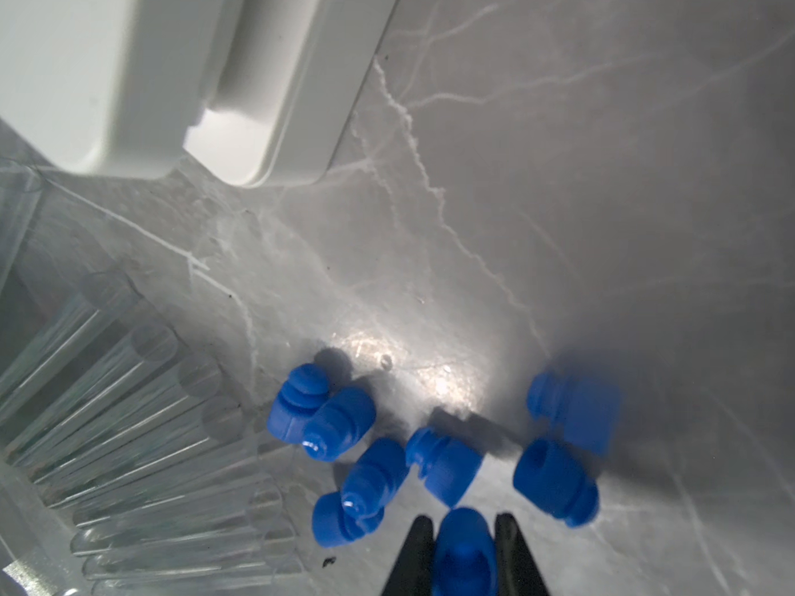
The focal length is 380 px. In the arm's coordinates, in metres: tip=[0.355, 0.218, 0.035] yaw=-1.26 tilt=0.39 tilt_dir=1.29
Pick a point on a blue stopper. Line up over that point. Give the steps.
Blue stopper: pixel (464, 558)
Going straight down, the gripper lands at: (455, 537)
Gap right in the picture ≈ 0.005 m
Gap up in the picture ≈ 0.004 m
Picture right, in the arm's axes = (cos(yaw), sin(yaw)) = (cos(-1.26), sin(-1.26)) = (0.306, -0.952)
Picture up, in the arm's axes = (-sin(yaw), cos(yaw)) = (0.952, 0.306)
Move = gap right × picture right + gap up × picture up = 0.005 × (0.306, -0.952) + 0.004 × (0.952, 0.306) = (0.005, -0.004) m
New position = tip + move = (0.355, 0.218) + (0.005, -0.004) = (0.360, 0.214) m
Length of the move = √(0.005² + (-0.004)²) = 0.006 m
Already lined up (within 0.02 m)? 0.006 < 0.02, so yes
